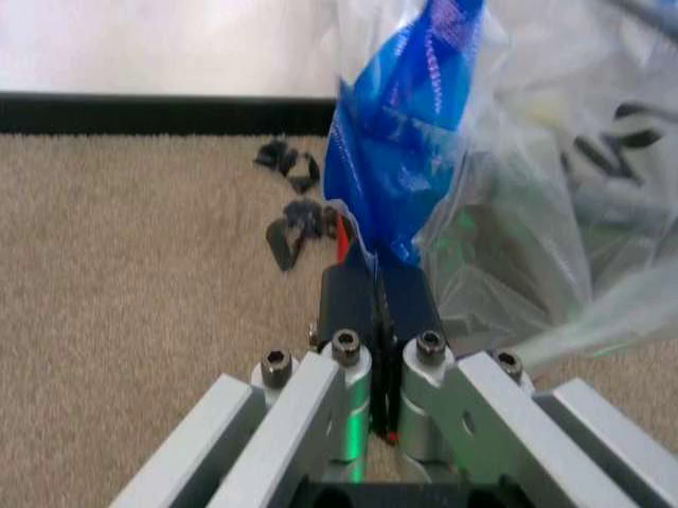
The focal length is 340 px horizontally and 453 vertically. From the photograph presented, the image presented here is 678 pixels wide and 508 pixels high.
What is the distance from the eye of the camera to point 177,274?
0.403 metres

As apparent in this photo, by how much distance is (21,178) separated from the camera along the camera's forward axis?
0.450m

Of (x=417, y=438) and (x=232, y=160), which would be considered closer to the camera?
(x=417, y=438)

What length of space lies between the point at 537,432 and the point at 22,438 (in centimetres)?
40.7

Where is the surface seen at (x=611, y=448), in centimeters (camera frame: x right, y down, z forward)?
(5.1, 2.6, 6.3)

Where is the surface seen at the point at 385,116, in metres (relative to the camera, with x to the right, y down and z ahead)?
(0.017, -0.037, 0.120)

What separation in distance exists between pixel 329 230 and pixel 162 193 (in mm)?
231

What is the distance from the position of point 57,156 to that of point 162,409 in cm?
34.6

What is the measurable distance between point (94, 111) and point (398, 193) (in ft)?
1.734

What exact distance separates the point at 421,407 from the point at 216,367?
0.305 metres

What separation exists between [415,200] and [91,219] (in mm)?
458

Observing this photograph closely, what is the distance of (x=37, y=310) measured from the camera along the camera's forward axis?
0.363 metres

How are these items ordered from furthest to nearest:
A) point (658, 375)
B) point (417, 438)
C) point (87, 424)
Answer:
1. point (658, 375)
2. point (87, 424)
3. point (417, 438)

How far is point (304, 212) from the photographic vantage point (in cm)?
46.7

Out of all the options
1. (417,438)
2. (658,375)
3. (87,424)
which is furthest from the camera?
(658,375)

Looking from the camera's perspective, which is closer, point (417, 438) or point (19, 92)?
point (417, 438)

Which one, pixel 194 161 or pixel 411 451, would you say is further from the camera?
pixel 194 161

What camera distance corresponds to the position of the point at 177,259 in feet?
1.355

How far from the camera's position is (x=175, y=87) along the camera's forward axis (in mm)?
482

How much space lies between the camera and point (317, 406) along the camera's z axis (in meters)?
0.071

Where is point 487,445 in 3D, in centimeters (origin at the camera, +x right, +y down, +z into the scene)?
(3.1, 2.9, 7.0)

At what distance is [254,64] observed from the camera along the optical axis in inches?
18.82

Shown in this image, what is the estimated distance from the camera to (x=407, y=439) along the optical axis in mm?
95
